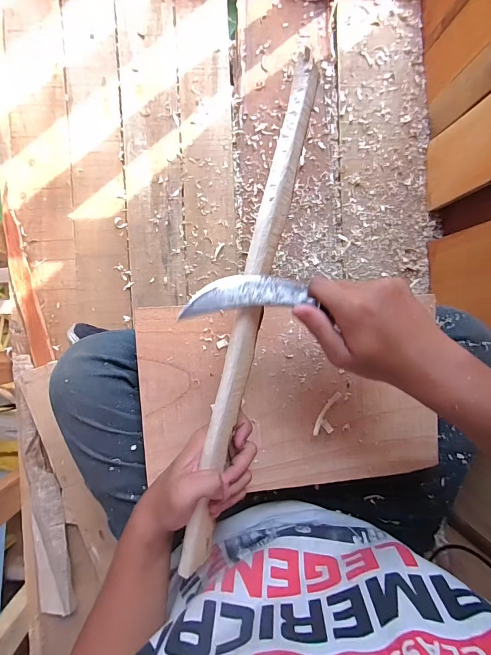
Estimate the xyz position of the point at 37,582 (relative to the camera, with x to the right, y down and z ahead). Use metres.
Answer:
(-0.335, 0.413, 0.584)

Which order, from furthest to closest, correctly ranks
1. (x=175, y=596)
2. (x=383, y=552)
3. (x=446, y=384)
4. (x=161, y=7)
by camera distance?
(x=161, y=7) > (x=175, y=596) > (x=383, y=552) > (x=446, y=384)

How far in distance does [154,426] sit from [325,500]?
0.798ft

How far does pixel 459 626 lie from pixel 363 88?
71.8 cm

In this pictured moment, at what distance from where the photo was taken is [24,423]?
22.21 inches

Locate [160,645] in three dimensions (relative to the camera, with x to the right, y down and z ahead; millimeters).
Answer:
(-66, 247, 281)

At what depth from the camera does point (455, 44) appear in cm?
54.7

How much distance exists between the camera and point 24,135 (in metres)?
0.575

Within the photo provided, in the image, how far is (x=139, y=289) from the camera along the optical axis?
595 mm

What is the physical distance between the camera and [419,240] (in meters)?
0.628

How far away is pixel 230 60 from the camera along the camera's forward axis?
0.604 m

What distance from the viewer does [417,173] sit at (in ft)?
2.055

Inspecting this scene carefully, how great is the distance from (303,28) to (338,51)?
2.72 inches

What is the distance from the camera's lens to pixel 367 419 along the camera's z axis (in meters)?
0.405

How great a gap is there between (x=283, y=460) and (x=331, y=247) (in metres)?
0.377

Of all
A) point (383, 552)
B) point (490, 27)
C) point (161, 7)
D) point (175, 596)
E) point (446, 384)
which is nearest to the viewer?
point (446, 384)

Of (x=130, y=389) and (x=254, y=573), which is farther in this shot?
(x=130, y=389)

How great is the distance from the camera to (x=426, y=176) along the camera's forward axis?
0.623m

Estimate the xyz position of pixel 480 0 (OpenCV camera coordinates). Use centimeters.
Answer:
(32.2, -44.7, 49.5)

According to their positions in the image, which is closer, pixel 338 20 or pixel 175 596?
pixel 175 596

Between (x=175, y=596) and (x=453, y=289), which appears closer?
(x=175, y=596)

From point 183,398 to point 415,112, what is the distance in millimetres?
624

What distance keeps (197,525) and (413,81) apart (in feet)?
2.475
